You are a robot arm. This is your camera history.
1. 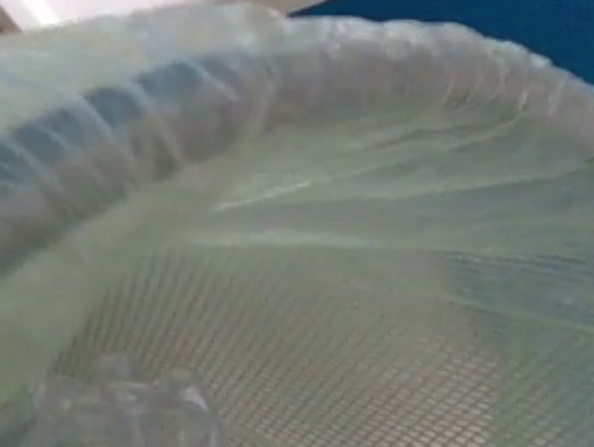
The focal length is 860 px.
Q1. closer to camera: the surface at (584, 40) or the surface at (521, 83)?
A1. the surface at (521, 83)

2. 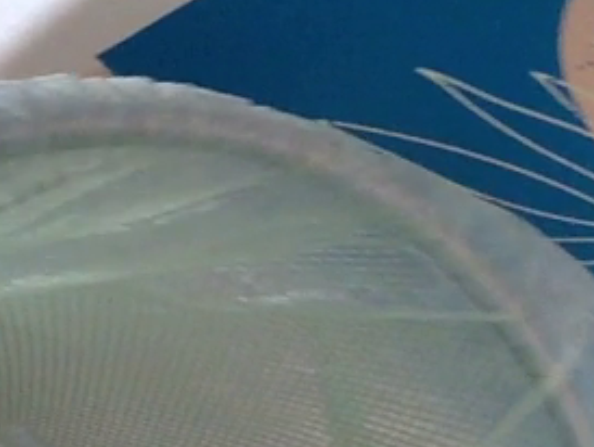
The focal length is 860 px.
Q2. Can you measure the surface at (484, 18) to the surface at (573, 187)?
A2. 7.7 centimetres

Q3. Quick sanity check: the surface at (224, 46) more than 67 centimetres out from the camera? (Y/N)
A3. N

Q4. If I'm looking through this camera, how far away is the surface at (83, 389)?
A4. 23.7 centimetres

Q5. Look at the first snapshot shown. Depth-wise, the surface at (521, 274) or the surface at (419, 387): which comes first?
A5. the surface at (521, 274)

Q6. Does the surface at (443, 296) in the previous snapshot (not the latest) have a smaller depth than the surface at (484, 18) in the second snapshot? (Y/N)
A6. Y

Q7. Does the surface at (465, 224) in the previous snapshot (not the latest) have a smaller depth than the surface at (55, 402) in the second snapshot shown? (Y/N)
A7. Y

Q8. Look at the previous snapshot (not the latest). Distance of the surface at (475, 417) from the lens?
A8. 21.0 centimetres

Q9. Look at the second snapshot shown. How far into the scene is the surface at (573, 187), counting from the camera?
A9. 29.9 centimetres

